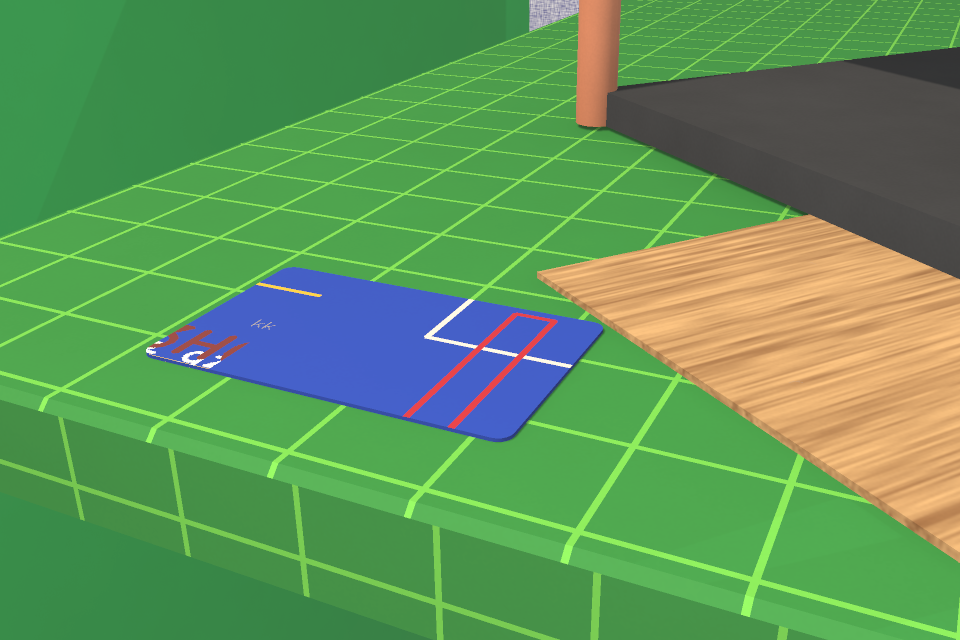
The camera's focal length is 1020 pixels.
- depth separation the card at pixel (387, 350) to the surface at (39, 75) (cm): 22.5
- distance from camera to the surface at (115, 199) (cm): 31.5
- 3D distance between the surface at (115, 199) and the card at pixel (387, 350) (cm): 14.2
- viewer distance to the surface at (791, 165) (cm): 29.2
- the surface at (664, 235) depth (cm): 28.0
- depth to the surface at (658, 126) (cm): 35.0
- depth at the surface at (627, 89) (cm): 38.1
